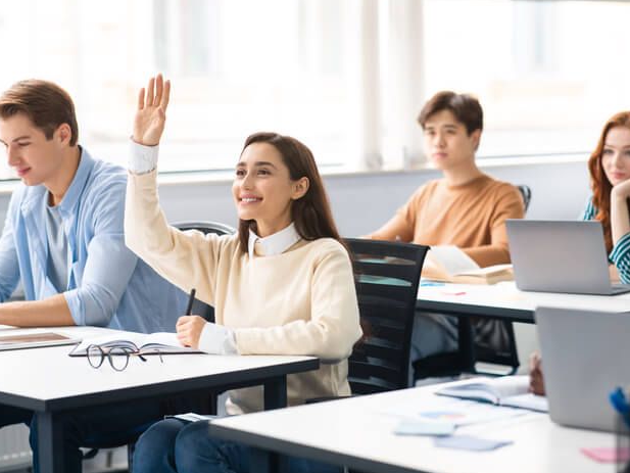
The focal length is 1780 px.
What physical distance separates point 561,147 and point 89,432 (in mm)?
6422

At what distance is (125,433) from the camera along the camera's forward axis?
435 centimetres

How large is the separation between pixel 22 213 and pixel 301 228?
123 centimetres

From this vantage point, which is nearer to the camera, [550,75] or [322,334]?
[322,334]

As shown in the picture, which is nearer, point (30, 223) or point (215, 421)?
point (215, 421)

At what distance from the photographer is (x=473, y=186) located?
23.1 feet

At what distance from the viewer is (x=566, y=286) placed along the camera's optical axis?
535 cm

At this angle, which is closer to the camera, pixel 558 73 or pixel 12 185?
pixel 12 185

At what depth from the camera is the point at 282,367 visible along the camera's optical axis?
3768 millimetres

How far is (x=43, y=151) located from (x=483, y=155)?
5.01 metres

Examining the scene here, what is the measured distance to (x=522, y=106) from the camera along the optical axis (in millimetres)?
10014

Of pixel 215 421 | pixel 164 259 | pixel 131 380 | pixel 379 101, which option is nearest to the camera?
pixel 215 421

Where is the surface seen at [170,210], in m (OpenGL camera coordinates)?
(-0.60, 0.11, -7.34)

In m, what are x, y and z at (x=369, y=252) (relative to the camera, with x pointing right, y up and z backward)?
(0.15, -0.04, -4.87)

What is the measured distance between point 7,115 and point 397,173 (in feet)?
13.0

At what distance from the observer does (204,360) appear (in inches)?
153

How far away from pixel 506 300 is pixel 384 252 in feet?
1.76

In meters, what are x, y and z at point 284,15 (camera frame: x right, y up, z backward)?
(-0.14, 1.04, -8.39)

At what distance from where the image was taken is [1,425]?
4577 mm

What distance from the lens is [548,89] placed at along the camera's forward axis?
1026 centimetres

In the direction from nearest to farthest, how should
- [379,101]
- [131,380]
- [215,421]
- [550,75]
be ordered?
[215,421], [131,380], [379,101], [550,75]

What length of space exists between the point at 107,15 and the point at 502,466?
5102 mm

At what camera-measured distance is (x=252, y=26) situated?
8.23 m
